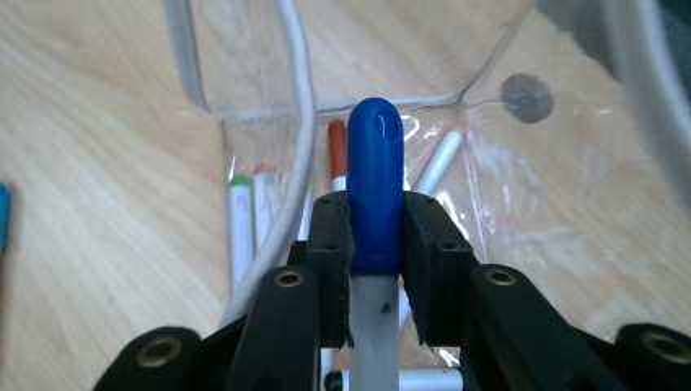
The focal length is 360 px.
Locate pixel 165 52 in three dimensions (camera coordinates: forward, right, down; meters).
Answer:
(0.289, -0.147, -0.117)

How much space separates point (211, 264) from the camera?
9.90 inches

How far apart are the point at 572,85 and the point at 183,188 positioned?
13.80 inches

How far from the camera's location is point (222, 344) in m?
0.06

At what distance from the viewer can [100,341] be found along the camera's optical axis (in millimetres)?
231

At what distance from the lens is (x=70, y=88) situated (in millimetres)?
272

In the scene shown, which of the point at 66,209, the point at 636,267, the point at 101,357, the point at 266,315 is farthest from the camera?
the point at 636,267

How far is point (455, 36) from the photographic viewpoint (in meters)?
0.33

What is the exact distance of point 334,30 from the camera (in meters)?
0.31

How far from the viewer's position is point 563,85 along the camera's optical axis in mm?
324

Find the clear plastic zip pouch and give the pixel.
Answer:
[489, 90]

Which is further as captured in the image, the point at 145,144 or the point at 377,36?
the point at 377,36

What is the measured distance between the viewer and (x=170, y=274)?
247mm

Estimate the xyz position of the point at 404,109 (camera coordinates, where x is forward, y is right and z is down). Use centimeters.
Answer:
(29.8, 5.0, -7.2)

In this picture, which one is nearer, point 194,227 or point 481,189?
point 194,227

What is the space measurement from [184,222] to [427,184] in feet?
0.61

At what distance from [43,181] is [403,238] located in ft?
0.91

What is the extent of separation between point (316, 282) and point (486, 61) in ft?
1.04
